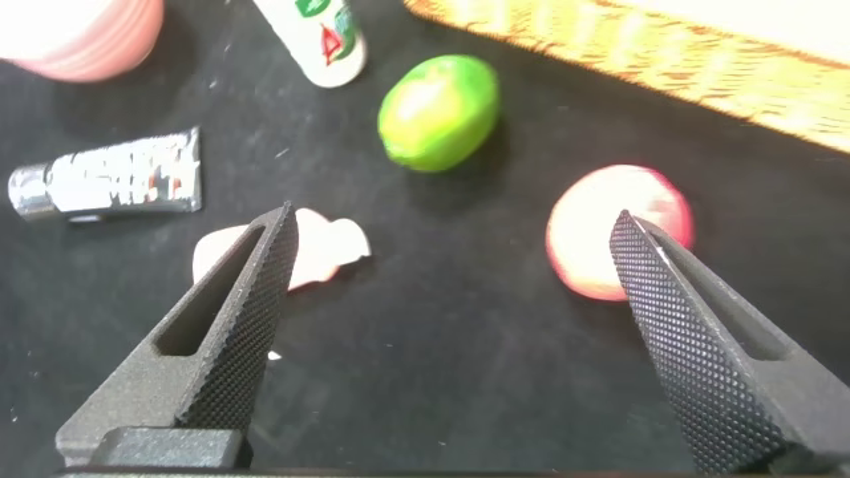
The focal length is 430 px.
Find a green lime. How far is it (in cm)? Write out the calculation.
Position in the image: (438, 114)
Endpoints: (379, 113), (497, 113)
Size in the image = 497 - 379 = 118 px
Physical size ~ 7.4 cm
Depth = focal length * physical size / size in the image = 430 * 7.4 / 118 = 27.0 cm
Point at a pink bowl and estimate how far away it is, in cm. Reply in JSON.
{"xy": [84, 48], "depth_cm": 32.1}
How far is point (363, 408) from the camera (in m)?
0.267
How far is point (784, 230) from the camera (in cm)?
24.3
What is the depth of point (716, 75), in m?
0.245
